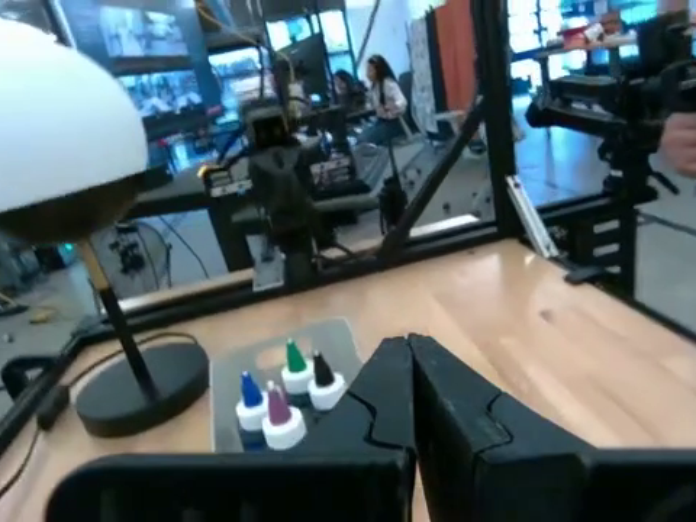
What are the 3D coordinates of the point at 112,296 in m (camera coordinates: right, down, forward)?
(-0.261, 0.040, 0.523)

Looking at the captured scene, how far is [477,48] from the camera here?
2.317 ft

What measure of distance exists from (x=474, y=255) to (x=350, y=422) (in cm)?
72.1

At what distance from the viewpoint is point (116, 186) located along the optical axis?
0.460 meters

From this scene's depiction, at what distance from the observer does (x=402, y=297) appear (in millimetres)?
670

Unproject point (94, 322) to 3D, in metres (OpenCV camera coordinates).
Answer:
(-0.408, 0.100, 0.761)

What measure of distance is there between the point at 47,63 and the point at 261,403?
35.7 cm

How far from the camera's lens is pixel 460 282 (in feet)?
2.233

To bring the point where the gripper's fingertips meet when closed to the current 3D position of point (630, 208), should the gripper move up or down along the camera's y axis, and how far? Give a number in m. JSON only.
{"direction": "up", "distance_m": 0.113}

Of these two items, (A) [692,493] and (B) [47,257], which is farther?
(B) [47,257]

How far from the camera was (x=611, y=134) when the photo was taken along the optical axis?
79.3 cm

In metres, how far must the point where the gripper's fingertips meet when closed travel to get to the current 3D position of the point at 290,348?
0.268

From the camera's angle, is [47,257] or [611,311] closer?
[611,311]

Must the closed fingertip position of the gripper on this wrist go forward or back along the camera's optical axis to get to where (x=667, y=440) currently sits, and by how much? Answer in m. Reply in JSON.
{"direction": "forward", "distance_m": 0.242}

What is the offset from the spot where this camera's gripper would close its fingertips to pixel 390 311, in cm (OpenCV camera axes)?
(4.6, 4.9, 53.6)

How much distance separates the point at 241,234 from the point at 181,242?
2436mm

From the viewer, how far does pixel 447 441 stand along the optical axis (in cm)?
7.1

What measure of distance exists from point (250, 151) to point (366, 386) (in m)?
0.539

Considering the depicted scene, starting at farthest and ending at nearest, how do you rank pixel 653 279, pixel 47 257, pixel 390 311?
pixel 47 257
pixel 653 279
pixel 390 311

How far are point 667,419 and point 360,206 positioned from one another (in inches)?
28.00

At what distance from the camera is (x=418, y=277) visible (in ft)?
2.369

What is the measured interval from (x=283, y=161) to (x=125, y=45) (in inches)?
37.88

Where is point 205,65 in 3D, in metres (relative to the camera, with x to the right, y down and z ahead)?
(-0.487, -0.666, 1.613)

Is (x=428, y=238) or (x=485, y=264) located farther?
(x=428, y=238)

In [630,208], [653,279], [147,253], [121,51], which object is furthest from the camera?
[147,253]

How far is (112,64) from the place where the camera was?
46.22 inches

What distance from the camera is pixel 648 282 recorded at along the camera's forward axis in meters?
2.004
